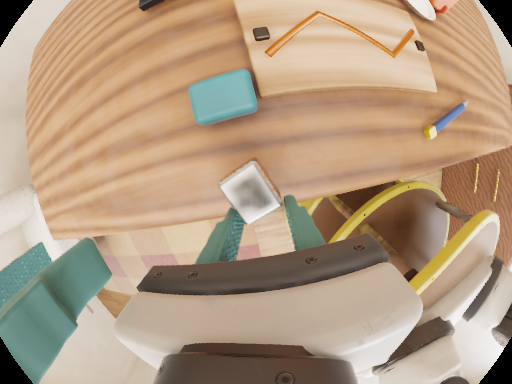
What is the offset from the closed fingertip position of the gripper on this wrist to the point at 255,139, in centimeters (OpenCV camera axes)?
(-0.8, -8.2, 2.1)

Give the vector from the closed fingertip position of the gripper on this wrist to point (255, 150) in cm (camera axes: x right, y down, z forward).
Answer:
(-0.8, -7.0, 2.4)

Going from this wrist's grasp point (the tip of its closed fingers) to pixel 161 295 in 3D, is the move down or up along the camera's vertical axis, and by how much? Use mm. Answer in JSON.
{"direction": "down", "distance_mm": 22}

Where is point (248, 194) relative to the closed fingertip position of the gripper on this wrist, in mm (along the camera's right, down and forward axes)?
(-14, -18, -32)

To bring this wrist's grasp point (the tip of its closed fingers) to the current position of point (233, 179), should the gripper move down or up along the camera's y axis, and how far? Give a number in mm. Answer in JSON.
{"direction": "up", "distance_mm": 30}

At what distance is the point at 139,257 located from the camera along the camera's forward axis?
123.8 centimetres

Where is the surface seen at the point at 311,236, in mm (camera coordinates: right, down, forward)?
(32, 26, 96)

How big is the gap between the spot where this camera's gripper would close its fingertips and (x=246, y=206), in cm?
3.4

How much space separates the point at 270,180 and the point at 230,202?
1.61 inches

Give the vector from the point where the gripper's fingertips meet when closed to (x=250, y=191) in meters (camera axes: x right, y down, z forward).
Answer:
(-0.012, -0.020, -0.033)

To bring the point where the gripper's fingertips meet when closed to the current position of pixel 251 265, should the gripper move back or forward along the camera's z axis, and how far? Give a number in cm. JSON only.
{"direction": "back", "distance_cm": 11.6}

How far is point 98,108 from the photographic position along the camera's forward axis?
19.1 cm

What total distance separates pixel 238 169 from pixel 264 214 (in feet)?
0.151

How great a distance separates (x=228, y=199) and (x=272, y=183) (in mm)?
42

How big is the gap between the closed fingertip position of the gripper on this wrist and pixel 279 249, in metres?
1.048

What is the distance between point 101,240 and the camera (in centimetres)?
122.8

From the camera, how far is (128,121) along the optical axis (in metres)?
0.199

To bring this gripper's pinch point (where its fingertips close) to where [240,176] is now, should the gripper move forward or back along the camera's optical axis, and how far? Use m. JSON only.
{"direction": "back", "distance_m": 0.037}

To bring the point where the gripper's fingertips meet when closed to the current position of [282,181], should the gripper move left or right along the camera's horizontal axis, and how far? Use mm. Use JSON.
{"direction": "right", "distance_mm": 25}

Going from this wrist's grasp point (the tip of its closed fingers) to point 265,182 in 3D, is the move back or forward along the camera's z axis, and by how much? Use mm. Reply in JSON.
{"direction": "back", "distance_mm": 36}
